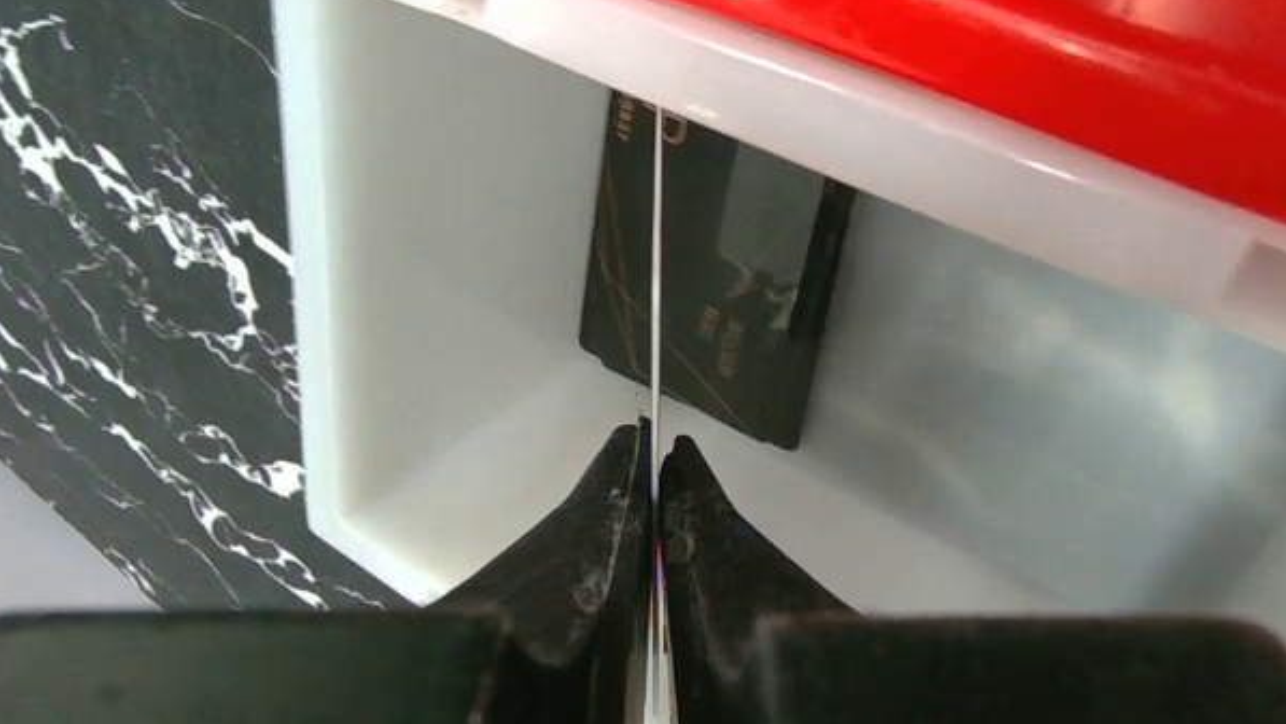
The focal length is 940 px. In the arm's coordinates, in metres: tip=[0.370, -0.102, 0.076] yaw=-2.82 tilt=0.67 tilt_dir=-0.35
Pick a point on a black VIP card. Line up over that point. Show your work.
Black VIP card: at (752, 214)
Spot straight below the gripper: (795, 325)
Gap right in the image ≈ -0.011 m
Gap up in the image ≈ 0.022 m
Image right, in the arm's axes = (cos(yaw), sin(yaw)) = (cos(-2.82), sin(-2.82)) = (-0.949, -0.316)
Image up, in the arm's axes = (-sin(yaw), cos(yaw)) = (0.316, -0.949)
Move = gap right × image right + gap up × image up = -0.011 × (-0.949, -0.316) + 0.022 × (0.316, -0.949) = (0.017, -0.017) m
New position = tip + move = (0.370, -0.102) + (0.017, -0.017) = (0.387, -0.119) m
Length of the move = √(0.017² + (-0.017)²) = 0.024 m
Lined up before moving (within 0.02 m)? 0.024 ≥ 0.02, so no
